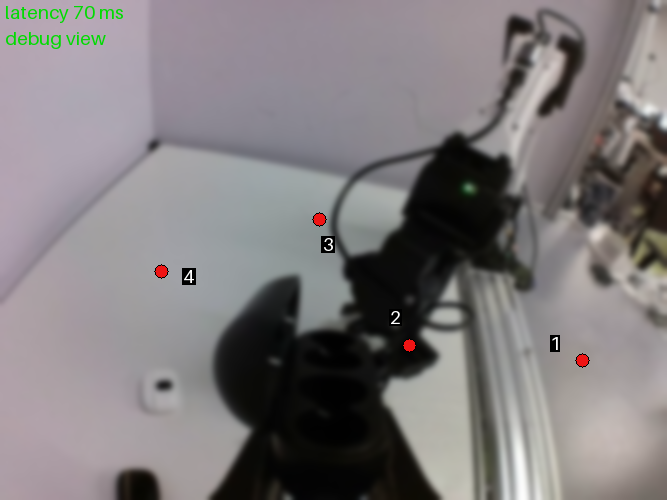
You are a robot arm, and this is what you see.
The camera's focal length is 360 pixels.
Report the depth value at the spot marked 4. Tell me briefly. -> Maybe 50.9 cm.
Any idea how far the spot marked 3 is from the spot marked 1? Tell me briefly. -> 54.3 cm or so.
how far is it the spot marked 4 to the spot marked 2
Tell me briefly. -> Estimated: 38.2 cm.
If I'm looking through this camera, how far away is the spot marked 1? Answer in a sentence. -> It's about 46.5 cm away.
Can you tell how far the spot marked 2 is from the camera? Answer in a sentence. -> The camera is 33.3 cm from the spot marked 2.
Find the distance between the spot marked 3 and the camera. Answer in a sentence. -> It's about 66.6 cm away.
